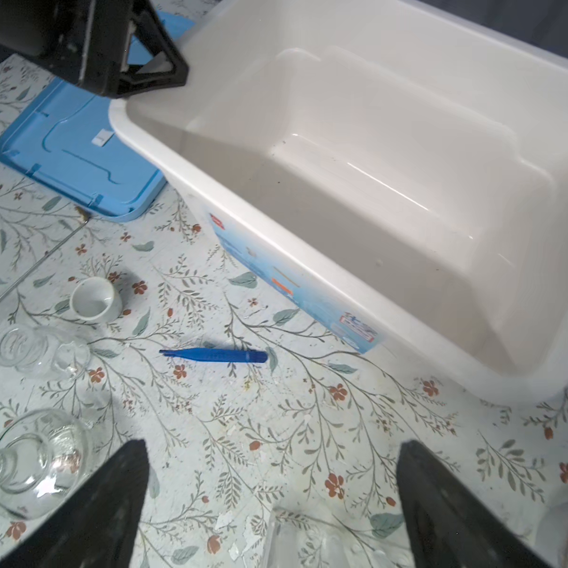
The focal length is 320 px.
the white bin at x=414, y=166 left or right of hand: right
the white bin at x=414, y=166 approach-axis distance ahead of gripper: 29.6 centimetres
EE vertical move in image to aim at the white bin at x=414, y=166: up
